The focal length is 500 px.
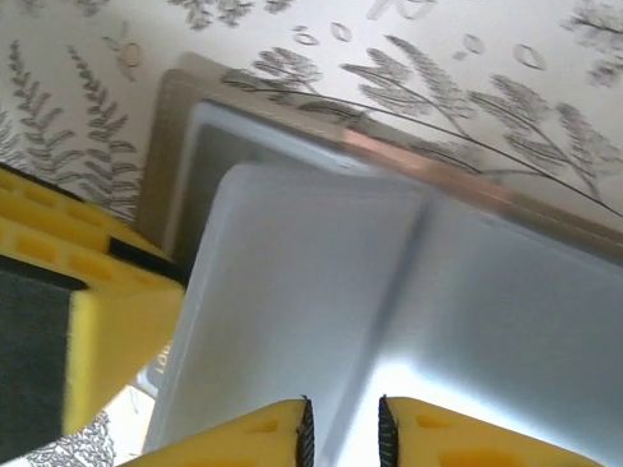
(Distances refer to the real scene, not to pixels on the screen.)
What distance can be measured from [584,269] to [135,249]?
0.374 ft

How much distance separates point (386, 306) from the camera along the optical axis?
0.125 m

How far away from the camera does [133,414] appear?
17.7cm

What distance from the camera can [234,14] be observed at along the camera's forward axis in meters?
0.143

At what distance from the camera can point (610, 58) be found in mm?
103

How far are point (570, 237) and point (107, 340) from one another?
10.3cm

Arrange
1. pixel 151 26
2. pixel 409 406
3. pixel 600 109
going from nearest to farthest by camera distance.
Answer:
pixel 409 406 < pixel 600 109 < pixel 151 26

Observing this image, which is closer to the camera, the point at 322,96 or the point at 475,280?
the point at 475,280

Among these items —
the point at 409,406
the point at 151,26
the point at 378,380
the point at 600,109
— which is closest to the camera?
the point at 409,406

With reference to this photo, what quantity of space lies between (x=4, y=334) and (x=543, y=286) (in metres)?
0.109

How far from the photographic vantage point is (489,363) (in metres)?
0.113

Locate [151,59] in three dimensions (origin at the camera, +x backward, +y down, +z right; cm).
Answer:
(-15.7, -5.4, -5.0)

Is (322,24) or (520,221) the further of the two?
(322,24)

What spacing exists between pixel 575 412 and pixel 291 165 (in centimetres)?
9.0

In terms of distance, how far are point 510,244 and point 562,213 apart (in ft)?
0.048

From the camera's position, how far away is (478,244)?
0.111 m

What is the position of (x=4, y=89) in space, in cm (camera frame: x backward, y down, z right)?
(-18.9, -5.3, -11.3)

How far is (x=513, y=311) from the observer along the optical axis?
0.109 meters

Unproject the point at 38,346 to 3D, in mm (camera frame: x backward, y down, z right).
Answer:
(-101, 22, -54)

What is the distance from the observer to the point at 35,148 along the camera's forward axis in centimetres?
18.5

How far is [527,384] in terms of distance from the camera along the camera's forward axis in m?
0.109

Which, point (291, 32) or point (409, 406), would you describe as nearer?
point (409, 406)

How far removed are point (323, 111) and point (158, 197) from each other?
6.2 centimetres
